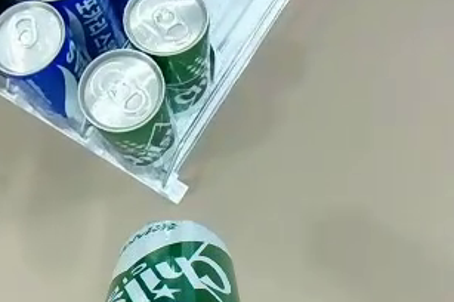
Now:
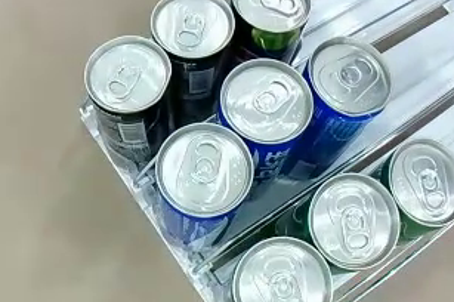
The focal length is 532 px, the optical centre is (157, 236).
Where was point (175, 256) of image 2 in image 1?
[67, 135]
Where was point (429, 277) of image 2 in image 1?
[301, 61]
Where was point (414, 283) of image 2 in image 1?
[289, 71]
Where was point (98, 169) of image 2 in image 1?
out of view
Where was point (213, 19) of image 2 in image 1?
out of view
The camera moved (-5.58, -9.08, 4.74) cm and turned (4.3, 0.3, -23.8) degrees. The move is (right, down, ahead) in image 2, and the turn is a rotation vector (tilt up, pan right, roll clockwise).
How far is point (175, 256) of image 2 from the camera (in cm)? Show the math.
In image 1: (67, 135)
Lens distortion: small
With the camera's turn undone = (67, 135) rotated by (-4.3, -0.3, 23.8) degrees = (105, 147)
Shift in y = 147 - 256 = -109 px
Pixels from centre = 147 - 236 = -89 px
Depth = (focal length * move down - pixels from centre * move ahead) / shift = (532 * (-9.08) - (-89) * 4.74) / (-109) = (-4830.56 - (-421.86)) / (-109) = -4408.7 / (-109) = 40.4 cm
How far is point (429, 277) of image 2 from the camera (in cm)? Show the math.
In image 1: (301, 61)
Lens distortion: too large to triangulate
Depth by eye: about 39.6 cm
